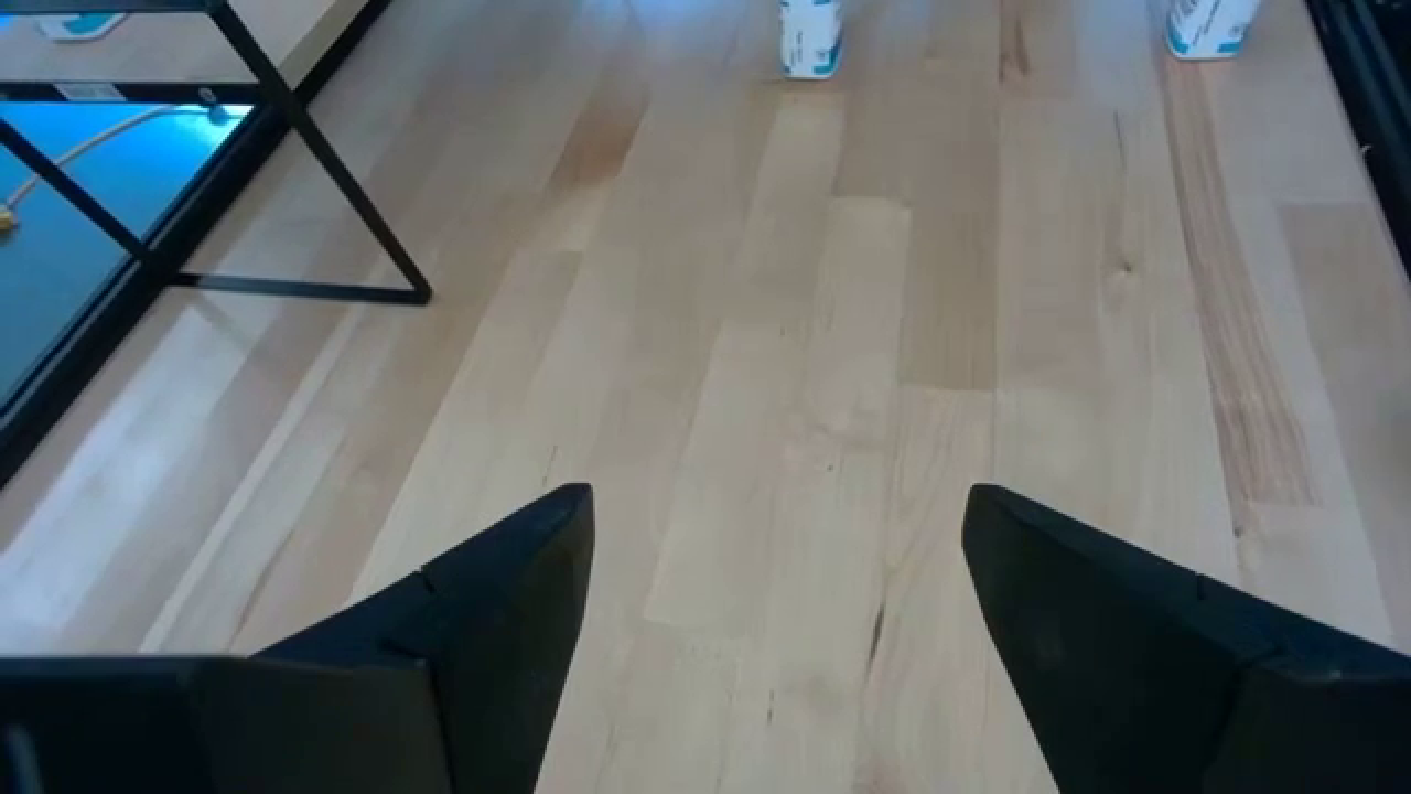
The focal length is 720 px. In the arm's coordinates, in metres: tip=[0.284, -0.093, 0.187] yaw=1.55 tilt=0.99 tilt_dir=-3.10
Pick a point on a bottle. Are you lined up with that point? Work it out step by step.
Bottle: at (810, 43)
Going straight down, the gripper lands at: (789, 763)
Offset right in the picture ≈ 0.040 m
Offset up in the picture ≈ 0.422 m
Picture right, in the arm's axes = (cos(yaw), sin(yaw)) = (cos(1.55), sin(1.55)) = (0.021, 1.000)
Picture up, in the arm's axes = (-sin(yaw), cos(yaw)) = (-1.000, 0.021)
Move = offset right × picture right + offset up × picture up = 0.040 × (0.021, 1.000) + 0.422 × (-1.000, 0.021) = (-0.421, 0.049) m
Goal = tip + move = (0.284, -0.093) + (-0.421, 0.049) = (-0.137, -0.044) m
Length of the move = √((-0.421)² + 0.049²) = 0.424 m
Lined up (within 0.02 m)? 0.424 ≥ 0.02, so no
